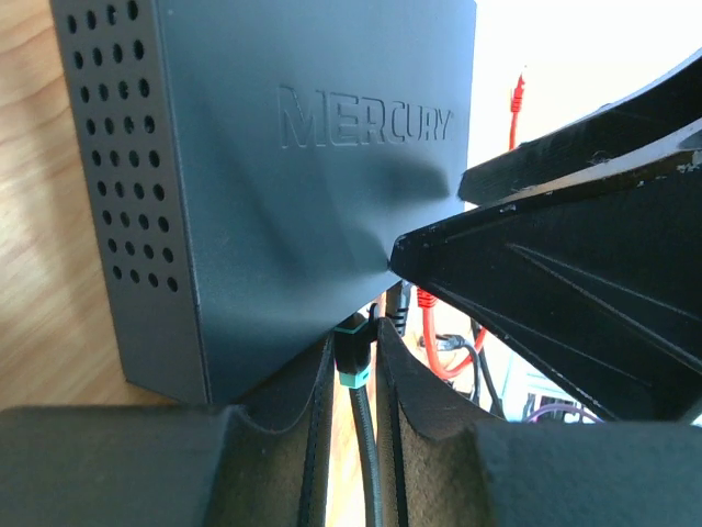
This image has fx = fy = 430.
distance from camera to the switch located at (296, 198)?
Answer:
8.4 cm or so.
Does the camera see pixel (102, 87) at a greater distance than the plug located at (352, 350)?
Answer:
no
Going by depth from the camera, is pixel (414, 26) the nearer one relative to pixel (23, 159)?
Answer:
no
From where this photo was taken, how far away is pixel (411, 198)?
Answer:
It's roughly 13.9 cm from the lens.
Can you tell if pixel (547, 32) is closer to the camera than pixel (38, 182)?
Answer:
no
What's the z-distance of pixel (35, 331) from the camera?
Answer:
Roughly 7.0 cm from the viewpoint.
